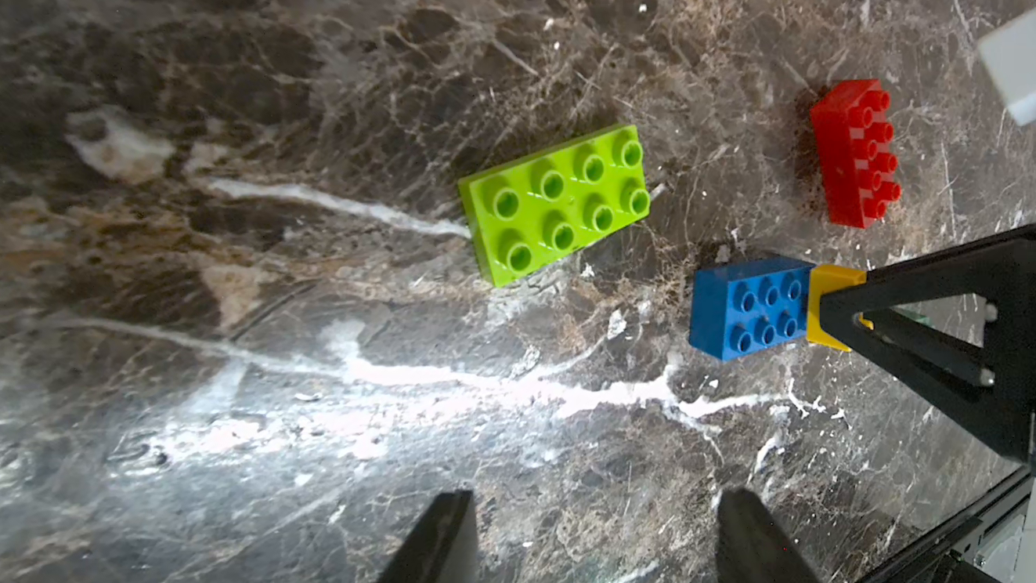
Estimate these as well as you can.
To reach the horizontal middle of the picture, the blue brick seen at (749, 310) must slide left.
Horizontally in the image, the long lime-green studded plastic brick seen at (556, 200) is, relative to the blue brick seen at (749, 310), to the left.
